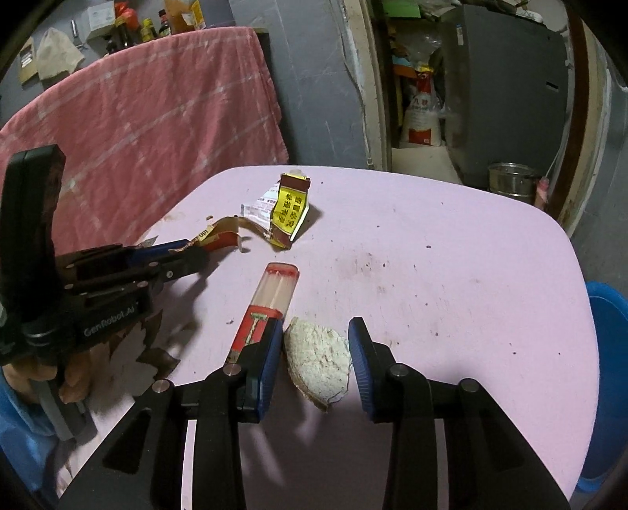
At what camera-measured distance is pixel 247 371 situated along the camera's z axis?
0.245ft

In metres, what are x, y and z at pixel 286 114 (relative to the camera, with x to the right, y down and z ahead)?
(-0.070, -0.419, 0.595)

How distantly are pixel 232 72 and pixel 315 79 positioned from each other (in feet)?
0.790

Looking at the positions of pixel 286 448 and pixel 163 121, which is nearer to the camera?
pixel 286 448

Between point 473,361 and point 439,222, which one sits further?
point 439,222

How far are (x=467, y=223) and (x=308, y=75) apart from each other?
0.571 meters

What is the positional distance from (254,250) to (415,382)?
153mm

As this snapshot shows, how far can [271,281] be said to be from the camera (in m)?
0.159

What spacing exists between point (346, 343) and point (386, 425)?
1.94 inches

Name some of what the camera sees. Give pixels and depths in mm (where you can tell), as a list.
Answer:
- white crumbly chunk (318, 361): 118 mm
- blue bin (608, 353)

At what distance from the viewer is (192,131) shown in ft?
1.032

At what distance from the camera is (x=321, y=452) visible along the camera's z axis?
8.5cm

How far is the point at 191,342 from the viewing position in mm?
138

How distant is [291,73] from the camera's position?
1.612 ft

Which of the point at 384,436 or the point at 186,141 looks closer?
the point at 384,436

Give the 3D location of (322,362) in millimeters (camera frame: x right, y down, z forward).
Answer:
(6, 52, 117)

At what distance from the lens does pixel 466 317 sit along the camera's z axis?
0.372ft

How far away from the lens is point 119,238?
24.0cm
